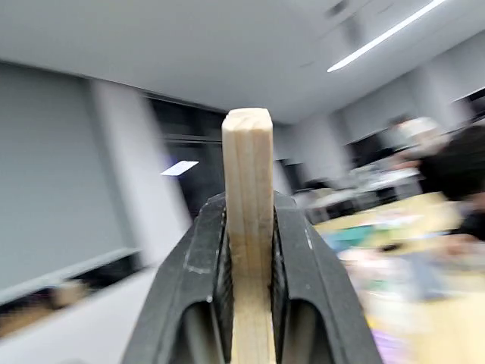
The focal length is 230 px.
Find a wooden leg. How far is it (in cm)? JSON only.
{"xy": [249, 152], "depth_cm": 6.6}
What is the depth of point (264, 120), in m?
0.067
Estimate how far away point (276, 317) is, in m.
0.062
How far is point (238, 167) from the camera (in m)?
0.066
